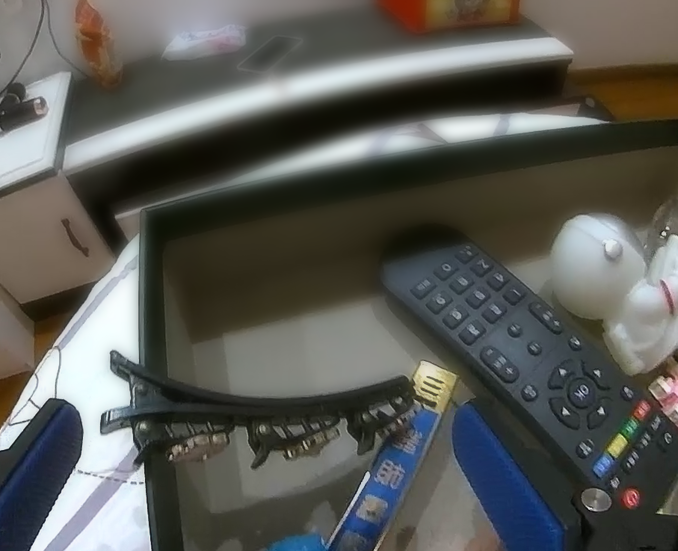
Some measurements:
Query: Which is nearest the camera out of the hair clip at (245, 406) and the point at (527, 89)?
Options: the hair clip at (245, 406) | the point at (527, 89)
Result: the hair clip at (245, 406)
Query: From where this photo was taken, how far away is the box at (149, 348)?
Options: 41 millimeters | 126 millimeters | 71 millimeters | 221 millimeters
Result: 126 millimeters
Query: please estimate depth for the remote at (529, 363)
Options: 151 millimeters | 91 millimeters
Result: 151 millimeters
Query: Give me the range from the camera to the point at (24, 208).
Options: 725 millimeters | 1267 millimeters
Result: 725 millimeters
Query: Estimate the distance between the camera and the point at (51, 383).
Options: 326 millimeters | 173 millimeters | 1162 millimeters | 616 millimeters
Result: 173 millimeters
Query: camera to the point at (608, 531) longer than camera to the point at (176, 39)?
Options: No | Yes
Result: No
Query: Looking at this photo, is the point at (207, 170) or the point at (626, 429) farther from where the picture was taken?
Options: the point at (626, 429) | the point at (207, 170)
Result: the point at (207, 170)
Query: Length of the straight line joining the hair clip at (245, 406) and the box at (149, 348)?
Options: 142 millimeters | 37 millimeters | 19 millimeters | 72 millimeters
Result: 37 millimeters
